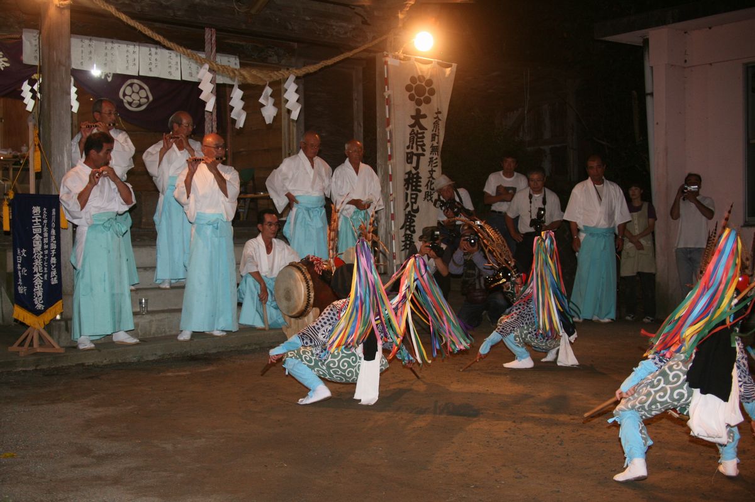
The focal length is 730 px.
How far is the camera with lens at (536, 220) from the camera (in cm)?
779.5
